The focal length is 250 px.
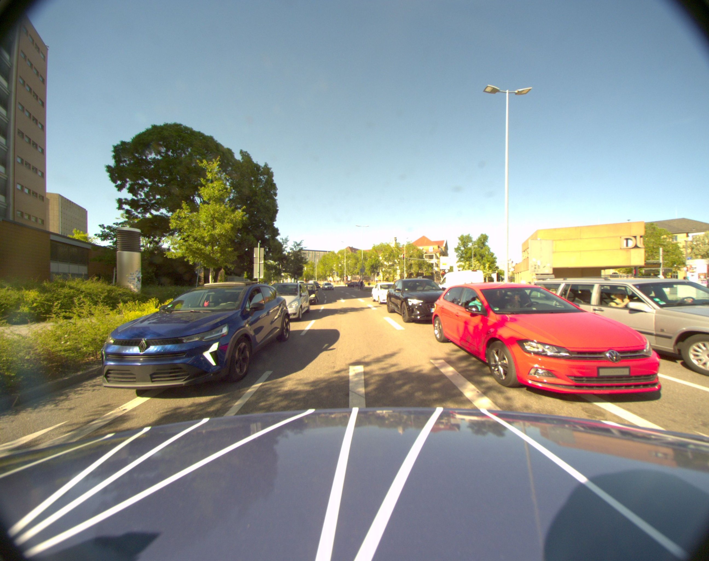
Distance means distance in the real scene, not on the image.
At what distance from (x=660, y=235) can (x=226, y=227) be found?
123092 millimetres

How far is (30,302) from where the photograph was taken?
29.4 feet

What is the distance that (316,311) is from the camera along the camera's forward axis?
14.7 m

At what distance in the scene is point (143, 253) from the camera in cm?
1675

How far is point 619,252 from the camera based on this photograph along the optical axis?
88.9ft

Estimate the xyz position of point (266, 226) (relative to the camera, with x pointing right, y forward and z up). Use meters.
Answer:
(-10.85, 30.08, 6.83)

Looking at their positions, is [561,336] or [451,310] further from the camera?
[451,310]

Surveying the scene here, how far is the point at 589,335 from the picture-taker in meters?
3.26

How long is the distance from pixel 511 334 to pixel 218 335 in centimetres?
414

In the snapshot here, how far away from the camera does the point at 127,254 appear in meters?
12.9

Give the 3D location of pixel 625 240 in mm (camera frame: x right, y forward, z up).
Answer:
(29331, 27090, 4668)

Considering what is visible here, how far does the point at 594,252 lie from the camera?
28009mm

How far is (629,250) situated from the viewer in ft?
87.8

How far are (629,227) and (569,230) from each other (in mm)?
5059

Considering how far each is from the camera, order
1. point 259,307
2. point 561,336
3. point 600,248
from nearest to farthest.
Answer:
point 561,336, point 259,307, point 600,248

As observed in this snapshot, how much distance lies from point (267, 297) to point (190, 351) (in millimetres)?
2830

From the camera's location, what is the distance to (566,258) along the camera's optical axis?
29081mm

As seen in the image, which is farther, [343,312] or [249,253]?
[249,253]

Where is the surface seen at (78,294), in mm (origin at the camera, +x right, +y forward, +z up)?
(-11727, 10522, -472)

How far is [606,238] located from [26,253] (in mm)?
49940

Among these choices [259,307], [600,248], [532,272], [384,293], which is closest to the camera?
[259,307]

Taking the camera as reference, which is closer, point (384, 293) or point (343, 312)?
point (343, 312)

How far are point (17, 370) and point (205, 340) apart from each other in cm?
247
